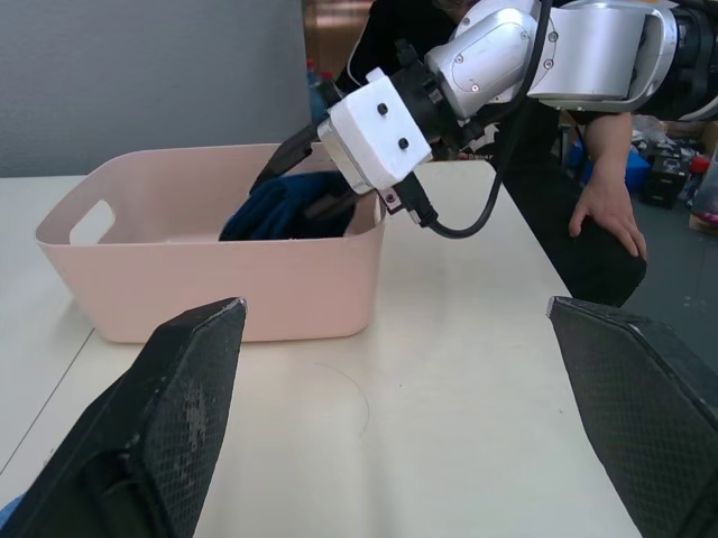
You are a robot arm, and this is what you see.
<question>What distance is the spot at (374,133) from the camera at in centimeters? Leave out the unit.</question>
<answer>21.4</answer>
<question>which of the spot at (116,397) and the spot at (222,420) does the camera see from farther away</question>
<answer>spot at (222,420)</answer>
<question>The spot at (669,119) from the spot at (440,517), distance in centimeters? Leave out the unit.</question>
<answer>27.4</answer>
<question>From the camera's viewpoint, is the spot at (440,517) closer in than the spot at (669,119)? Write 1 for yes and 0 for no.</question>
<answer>1</answer>
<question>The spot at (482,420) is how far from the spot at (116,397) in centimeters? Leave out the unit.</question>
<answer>25.0</answer>
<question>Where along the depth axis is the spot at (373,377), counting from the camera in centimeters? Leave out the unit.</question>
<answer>30.2</answer>
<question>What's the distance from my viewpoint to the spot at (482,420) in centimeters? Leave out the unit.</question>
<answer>27.2</answer>
